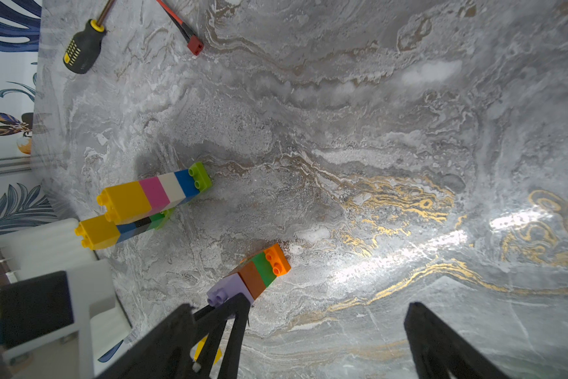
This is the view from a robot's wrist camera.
**If someone said the yellow brick at column 125, row 200 is to the right of the green brick at column 264, row 267 in this photo, would they be wrong?**
yes

**The yellow brick at column 125, row 200 sits toward which compass direction, west or east, if this photo was taken with the camera level and looking north?**
west

**From the camera's perspective, if the gripper moves sideways to knock the green brick at column 264, row 267 aside, is the gripper side farthest from the green brick at column 264, row 267 its right or left?**
right

